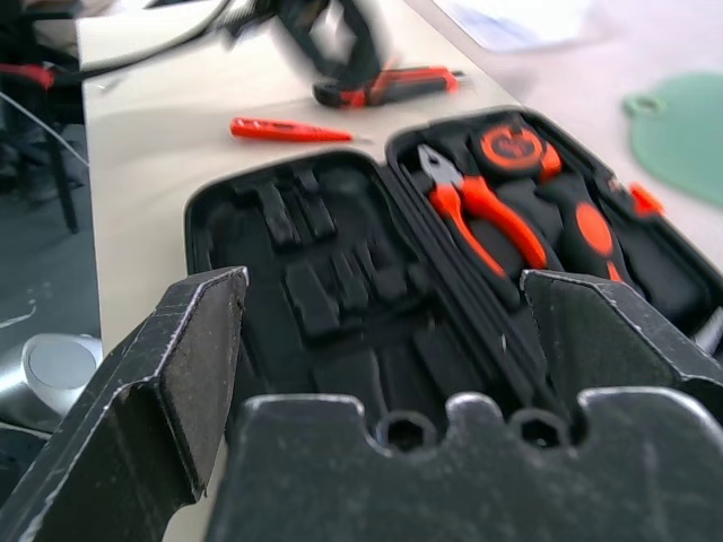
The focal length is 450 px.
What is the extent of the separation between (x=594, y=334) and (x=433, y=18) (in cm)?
56.8

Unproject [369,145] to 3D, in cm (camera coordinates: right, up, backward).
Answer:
(1.1, 10.7, -39.3)

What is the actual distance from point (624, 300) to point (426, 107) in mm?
392

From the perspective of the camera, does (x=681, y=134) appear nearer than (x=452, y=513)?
No

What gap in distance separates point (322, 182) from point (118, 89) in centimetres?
28.4

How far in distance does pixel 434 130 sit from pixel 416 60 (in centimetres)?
18.0

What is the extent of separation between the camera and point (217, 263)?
0.952 feet

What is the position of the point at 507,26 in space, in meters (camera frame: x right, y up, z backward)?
(0.176, 0.282, -0.524)

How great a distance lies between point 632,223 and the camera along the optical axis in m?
0.289

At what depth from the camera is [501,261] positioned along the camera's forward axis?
28.0cm

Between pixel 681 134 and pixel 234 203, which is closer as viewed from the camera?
pixel 234 203

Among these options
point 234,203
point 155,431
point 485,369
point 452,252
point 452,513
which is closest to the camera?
point 452,513

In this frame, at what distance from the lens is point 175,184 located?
365 millimetres

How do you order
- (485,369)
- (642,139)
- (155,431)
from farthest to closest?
(642,139) → (485,369) → (155,431)

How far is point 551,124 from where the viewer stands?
347 mm

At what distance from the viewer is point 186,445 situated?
0.207 ft

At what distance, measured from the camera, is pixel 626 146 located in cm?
38.0

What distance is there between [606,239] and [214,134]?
0.329m

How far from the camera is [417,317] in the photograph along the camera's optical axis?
0.852ft

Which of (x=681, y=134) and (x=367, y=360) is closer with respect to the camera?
(x=367, y=360)

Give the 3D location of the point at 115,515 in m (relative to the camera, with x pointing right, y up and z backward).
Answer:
(-0.030, -0.031, -0.055)

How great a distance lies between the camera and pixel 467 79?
459 millimetres

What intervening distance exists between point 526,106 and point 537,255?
0.218 meters
